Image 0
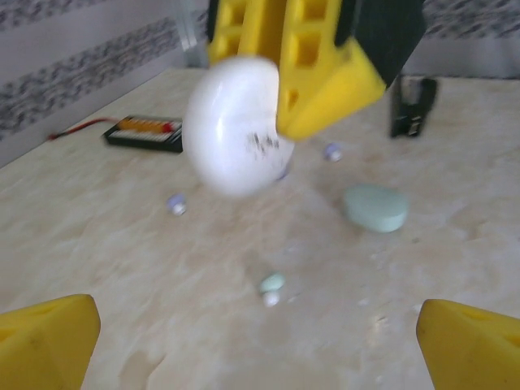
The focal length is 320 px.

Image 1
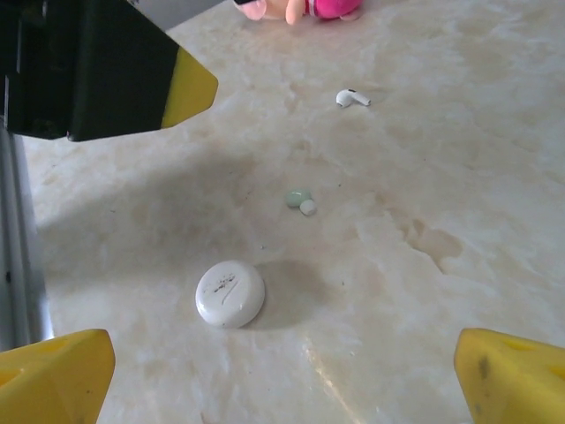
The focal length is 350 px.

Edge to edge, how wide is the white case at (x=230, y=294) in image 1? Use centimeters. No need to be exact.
About 5 cm
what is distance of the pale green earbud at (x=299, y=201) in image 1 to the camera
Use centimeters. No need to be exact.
About 29 cm
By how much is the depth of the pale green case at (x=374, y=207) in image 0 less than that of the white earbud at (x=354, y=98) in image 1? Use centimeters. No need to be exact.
5 cm
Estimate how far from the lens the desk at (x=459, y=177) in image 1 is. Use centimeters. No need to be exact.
About 27 cm
